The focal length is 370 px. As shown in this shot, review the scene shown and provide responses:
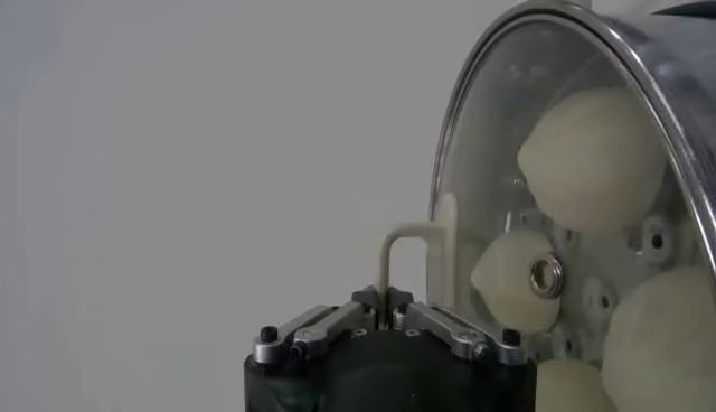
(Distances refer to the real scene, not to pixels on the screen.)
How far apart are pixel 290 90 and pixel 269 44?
0.234 feet

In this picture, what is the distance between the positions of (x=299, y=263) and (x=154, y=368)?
0.252m

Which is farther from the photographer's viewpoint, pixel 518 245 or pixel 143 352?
pixel 143 352

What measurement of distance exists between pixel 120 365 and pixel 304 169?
378mm

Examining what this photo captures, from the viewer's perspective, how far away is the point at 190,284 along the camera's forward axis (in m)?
0.512

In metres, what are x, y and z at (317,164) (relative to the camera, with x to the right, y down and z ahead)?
(-0.060, -0.061, 0.515)

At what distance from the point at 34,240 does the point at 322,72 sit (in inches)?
18.51

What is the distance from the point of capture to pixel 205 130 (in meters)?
0.511

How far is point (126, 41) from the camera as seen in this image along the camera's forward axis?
1.671ft

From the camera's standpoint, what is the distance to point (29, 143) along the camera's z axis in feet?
1.674

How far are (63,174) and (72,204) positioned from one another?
44 millimetres

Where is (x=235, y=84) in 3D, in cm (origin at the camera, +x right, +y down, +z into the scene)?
(-17.4, -17.2, 51.2)

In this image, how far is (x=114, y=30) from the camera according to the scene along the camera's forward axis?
20.05 inches

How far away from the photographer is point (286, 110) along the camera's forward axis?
0.514m

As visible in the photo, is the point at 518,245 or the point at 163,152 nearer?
the point at 518,245

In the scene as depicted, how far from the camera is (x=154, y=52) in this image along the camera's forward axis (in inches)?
20.07

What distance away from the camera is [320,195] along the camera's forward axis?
515 millimetres

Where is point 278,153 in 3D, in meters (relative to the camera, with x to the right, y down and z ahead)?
(-0.114, -0.075, 0.513)

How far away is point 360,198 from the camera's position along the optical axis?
517 mm

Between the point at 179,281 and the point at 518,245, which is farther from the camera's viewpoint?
the point at 179,281
